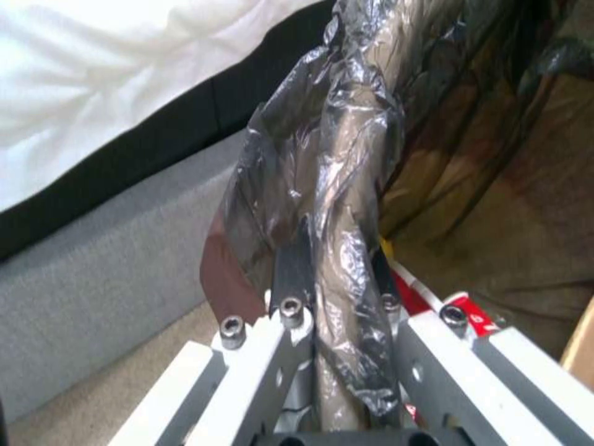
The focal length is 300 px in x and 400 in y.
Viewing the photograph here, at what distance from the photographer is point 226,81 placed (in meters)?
0.33

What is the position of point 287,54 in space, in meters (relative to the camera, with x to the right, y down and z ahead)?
(-0.010, -0.157, 0.369)

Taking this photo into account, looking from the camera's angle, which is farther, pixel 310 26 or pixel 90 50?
pixel 310 26

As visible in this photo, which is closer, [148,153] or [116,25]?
[116,25]

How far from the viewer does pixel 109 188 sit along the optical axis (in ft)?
1.02

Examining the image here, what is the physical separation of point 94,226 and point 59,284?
0.183 feet

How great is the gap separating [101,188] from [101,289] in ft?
0.32

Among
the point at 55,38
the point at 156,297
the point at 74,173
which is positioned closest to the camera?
the point at 55,38

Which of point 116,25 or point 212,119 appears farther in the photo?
point 212,119

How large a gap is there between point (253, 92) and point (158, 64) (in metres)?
0.13

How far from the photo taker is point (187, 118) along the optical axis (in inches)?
12.84

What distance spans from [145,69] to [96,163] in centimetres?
9.2

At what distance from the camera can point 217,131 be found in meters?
0.36

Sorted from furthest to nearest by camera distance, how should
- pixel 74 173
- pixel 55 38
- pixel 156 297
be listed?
pixel 156 297
pixel 74 173
pixel 55 38

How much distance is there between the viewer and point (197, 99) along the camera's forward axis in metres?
0.32

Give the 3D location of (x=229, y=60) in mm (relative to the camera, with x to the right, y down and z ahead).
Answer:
(-64, -122, 296)

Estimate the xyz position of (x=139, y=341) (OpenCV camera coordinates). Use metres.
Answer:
(-0.217, 0.120, 0.419)

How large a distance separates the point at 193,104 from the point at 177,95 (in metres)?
0.04

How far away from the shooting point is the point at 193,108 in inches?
12.73

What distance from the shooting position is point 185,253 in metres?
0.40

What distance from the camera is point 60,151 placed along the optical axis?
0.789 ft

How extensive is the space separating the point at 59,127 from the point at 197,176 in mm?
143

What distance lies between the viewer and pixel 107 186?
0.31 m
